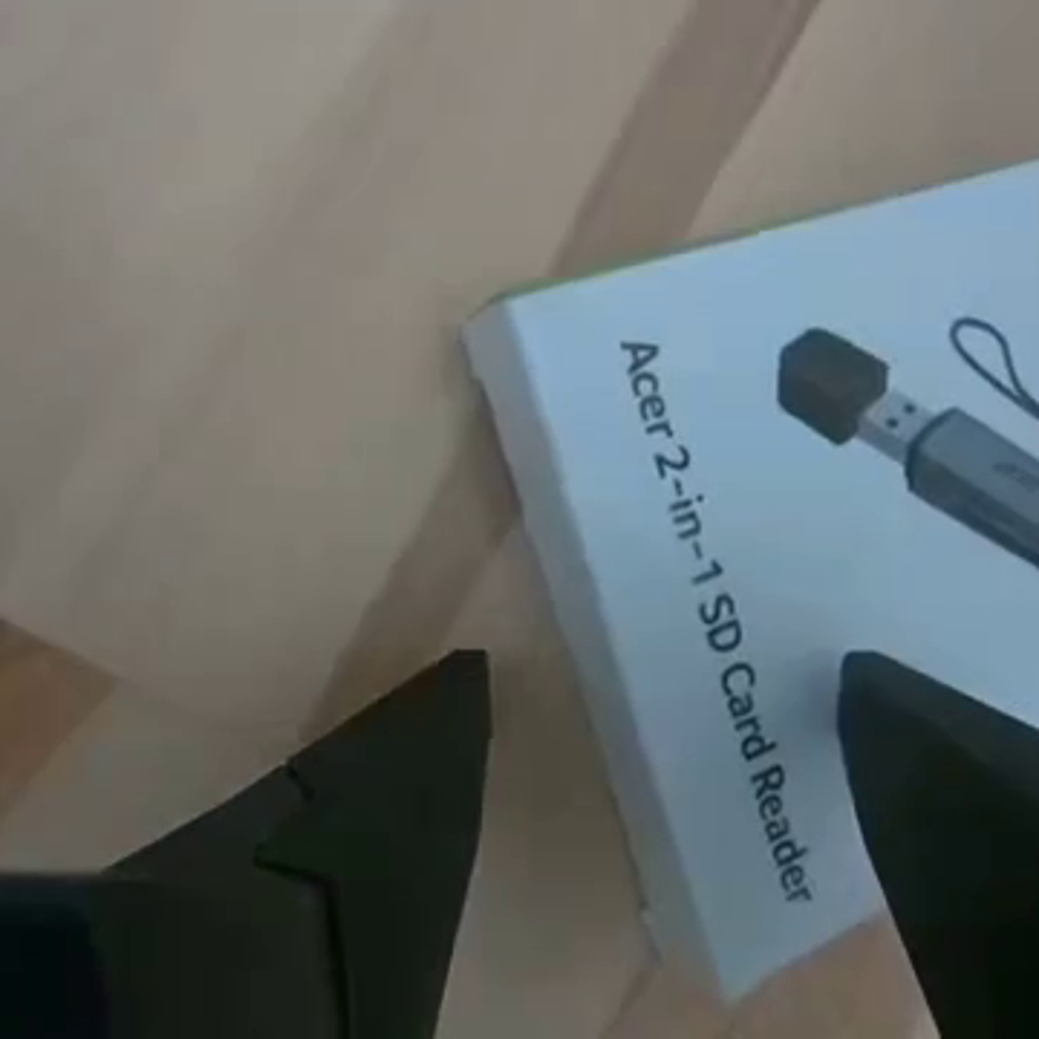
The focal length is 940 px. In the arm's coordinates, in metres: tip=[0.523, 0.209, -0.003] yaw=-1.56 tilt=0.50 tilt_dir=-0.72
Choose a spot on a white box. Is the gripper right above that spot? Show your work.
White box: at (763, 532)
Spot straight below the gripper: (668, 682)
Offset right in the picture ≈ 0.006 m
Offset up in the picture ≈ 0.017 m
Picture right, in the arm's axes = (cos(yaw), sin(yaw)) = (cos(-1.56), sin(-1.56)) = (0.011, -1.000)
Picture up, in the arm's axes = (-sin(yaw), cos(yaw)) = (1.000, 0.011)
Move = offset right × picture right + offset up × picture up = 0.006 × (0.011, -1.000) + 0.017 × (1.000, 0.011) = (0.017, -0.006) m
New position = tip + move = (0.523, 0.209) + (0.017, -0.006) = (0.540, 0.203) m
Distance to move = √(0.017² + (-0.006)²) = 0.018 m
Lined up (within 0.02 m)? 0.018 < 0.02, so yes
